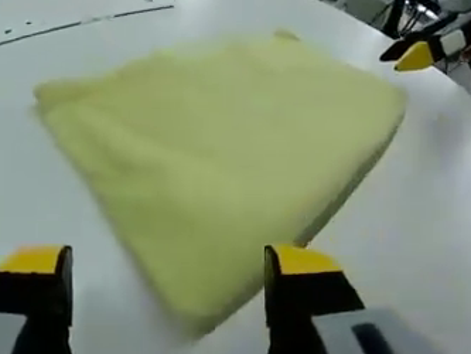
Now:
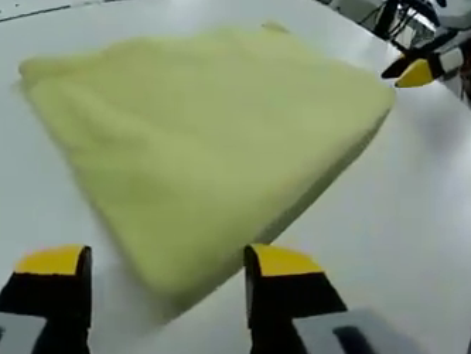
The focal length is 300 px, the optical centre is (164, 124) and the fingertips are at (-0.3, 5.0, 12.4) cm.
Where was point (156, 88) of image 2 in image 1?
[172, 107]
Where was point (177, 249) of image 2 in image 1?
[201, 273]
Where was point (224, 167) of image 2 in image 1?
[244, 187]
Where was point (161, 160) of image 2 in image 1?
[181, 182]
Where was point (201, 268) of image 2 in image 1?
[224, 289]
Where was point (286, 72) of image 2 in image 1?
[300, 83]
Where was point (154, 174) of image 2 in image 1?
[176, 199]
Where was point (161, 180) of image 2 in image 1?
[183, 205]
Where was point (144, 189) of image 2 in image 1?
[166, 213]
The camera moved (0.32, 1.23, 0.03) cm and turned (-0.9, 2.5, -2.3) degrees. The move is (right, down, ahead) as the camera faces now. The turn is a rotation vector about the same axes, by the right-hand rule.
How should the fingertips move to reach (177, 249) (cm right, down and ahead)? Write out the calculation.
Match in image 1: (201, 273)
Lens distortion: too large to triangulate
Depth by eye ≈ 14.5 cm
Right of the camera ≈ 0.7 cm
Down from the camera ≈ 6.4 cm
From the fingertips = (right, down, depth) - fingertips = (0.7, 6.4, 14.5) - (-0.3, 5.0, 12.4) = (1.0, 1.4, 2.1) cm
Between the fingers? no
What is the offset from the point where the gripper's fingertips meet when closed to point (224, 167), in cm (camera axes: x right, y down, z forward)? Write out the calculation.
Match in image 1: (244, 187)
Lens distortion: too large to triangulate
Depth by eye ≈ 19.0 cm
Right of the camera = (x - centre x) × depth / focal length = (224 - 164) × 19.0 / 300 = 3.8 cm
Down from the camera = (y - centre y) × depth / focal length = (167 - 124) × 19.0 / 300 = 2.7 cm
From the fingertips = (right, down, depth) - fingertips = (3.8, 2.7, 19.0) - (-0.3, 5.0, 12.4) = (4.1, -2.3, 6.6) cm
Between the fingers? no
